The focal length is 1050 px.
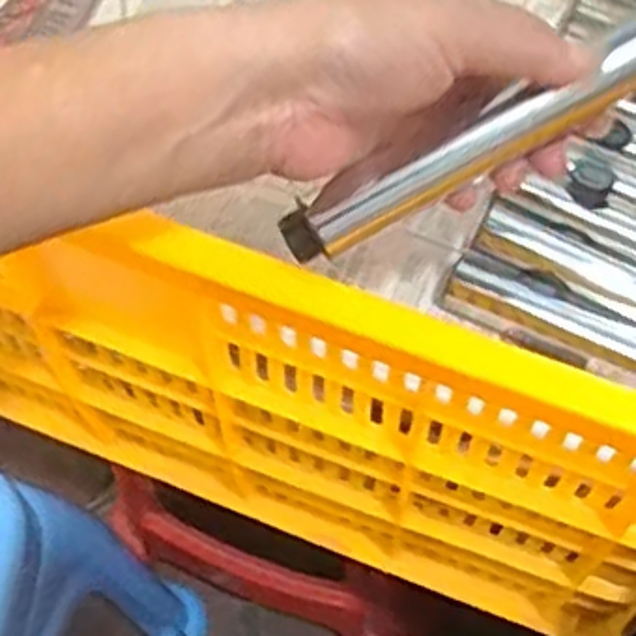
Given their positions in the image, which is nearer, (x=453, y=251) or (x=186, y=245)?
(x=186, y=245)

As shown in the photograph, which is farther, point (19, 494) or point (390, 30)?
point (19, 494)

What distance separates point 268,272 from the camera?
1.305 ft

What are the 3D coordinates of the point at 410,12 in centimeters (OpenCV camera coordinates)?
(2.9, -9.4, 33.2)

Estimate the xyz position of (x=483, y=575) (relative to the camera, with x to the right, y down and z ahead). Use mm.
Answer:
(98, 152, 610)

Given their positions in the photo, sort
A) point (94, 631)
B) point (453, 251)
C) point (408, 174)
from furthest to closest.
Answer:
point (94, 631)
point (453, 251)
point (408, 174)

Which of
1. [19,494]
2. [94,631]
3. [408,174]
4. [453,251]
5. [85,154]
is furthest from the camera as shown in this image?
[94,631]

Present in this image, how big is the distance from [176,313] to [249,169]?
148 mm

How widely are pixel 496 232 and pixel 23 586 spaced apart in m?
0.36

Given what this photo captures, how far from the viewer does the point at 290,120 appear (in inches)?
13.30

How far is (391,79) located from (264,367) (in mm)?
176

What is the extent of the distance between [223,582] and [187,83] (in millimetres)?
750

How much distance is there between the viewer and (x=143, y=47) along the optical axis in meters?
0.33

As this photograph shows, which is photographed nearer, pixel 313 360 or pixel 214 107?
pixel 214 107

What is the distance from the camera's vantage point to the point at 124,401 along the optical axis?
0.58 metres

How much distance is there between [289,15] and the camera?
1.080 feet

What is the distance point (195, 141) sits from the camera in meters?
0.34

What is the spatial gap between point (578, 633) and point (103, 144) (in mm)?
432

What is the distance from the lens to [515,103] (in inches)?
14.78

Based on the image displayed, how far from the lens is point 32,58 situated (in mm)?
324

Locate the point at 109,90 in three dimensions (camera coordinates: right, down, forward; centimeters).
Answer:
(-6.2, -6.8, 32.4)

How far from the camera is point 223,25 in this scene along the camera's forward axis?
1.076 feet
